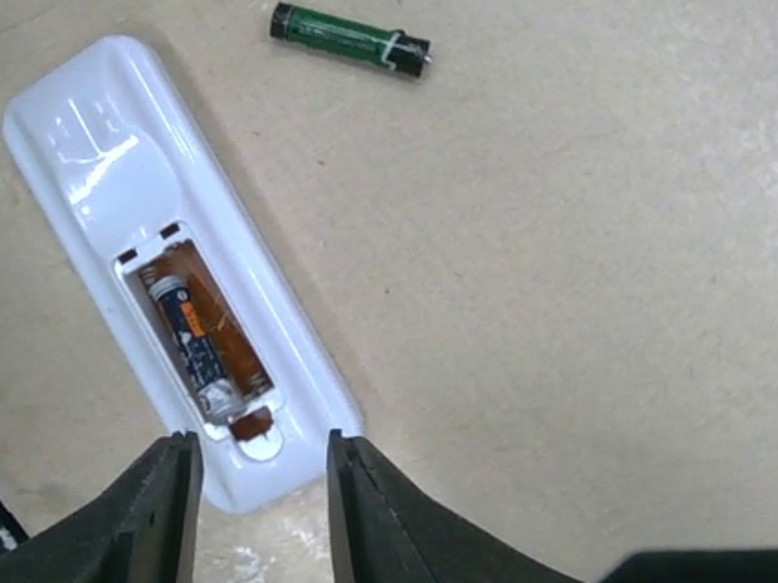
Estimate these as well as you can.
Compared with the fingertips, the battery at (386, 48) sits off to the side by 1.2 in to the right.
The battery at (386, 48) lies ahead of the gripper tips, along the gripper axis, by 4.2 in.
